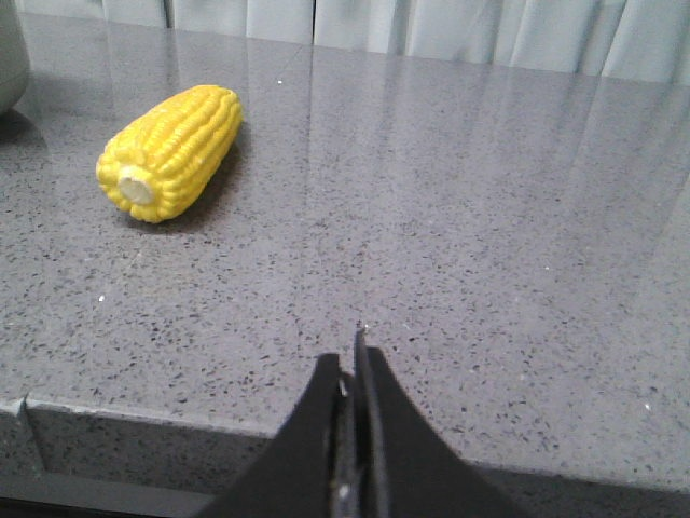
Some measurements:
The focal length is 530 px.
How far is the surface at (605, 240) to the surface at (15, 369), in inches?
About 12.2 in

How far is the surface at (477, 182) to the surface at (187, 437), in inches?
About 10.5 in

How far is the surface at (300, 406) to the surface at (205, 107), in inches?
About 10.8 in

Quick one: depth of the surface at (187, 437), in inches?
About 7.3 in

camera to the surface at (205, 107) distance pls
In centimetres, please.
About 32.8 cm

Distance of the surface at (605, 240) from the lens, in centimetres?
About 32.2 cm

